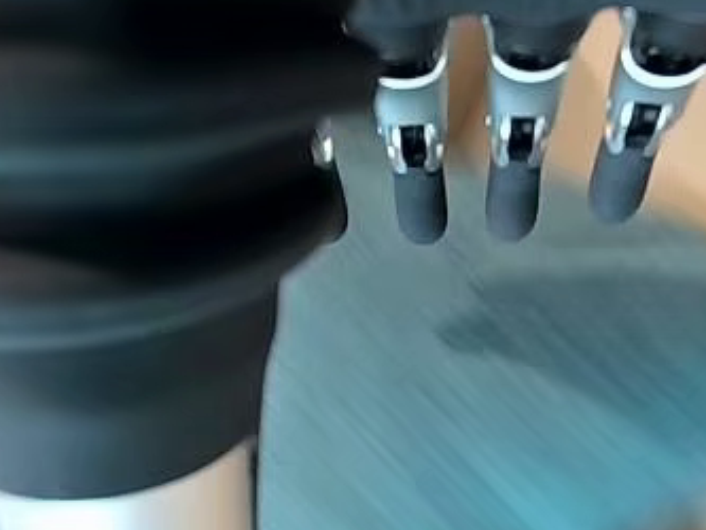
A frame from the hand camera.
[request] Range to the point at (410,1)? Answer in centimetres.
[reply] It's roughly 6.8 centimetres from the lens.
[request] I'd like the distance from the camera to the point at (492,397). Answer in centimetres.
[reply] Close to 22.2 centimetres.
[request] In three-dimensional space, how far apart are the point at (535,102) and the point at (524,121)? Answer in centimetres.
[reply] 0.8 centimetres
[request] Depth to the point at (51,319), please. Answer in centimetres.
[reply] It's 4.8 centimetres away.
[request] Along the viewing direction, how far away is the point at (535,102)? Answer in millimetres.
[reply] About 163 millimetres.
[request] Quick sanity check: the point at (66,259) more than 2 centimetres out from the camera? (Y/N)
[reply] Y
